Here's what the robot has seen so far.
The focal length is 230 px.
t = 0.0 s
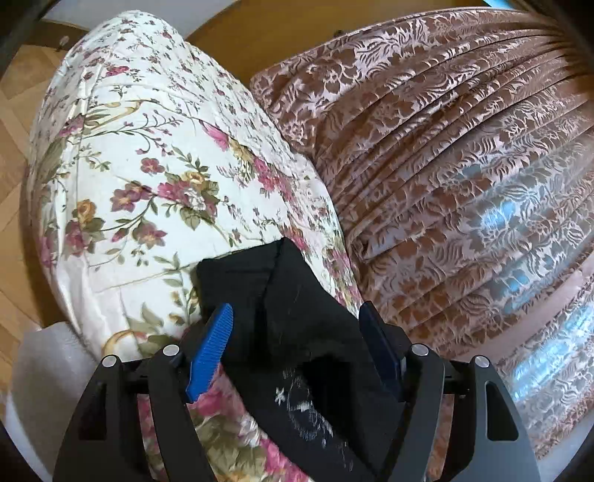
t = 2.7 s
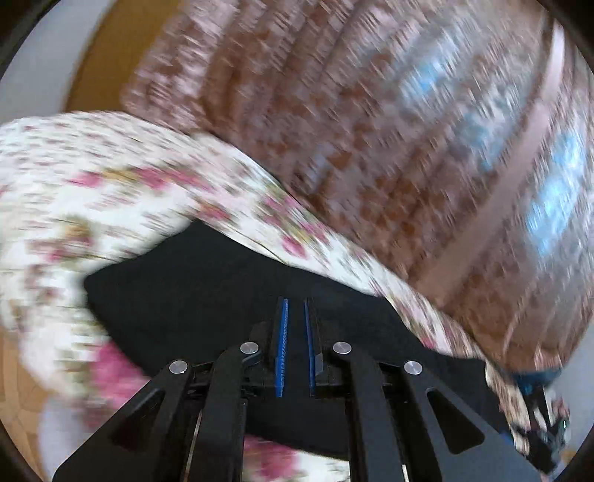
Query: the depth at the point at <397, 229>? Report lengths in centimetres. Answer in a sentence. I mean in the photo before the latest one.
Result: That's 56.2 cm.
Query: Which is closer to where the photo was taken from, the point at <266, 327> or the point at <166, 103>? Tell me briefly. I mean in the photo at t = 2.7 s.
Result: The point at <266, 327>, I think.
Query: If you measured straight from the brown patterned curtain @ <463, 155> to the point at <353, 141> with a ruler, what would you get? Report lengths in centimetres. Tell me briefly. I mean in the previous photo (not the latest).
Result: About 30.8 cm apart.
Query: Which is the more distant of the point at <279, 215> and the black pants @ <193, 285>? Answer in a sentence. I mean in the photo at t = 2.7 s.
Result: The point at <279, 215> sits farther back.
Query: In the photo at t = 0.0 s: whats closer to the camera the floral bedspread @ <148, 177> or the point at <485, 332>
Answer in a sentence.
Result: It's the floral bedspread @ <148, 177>.
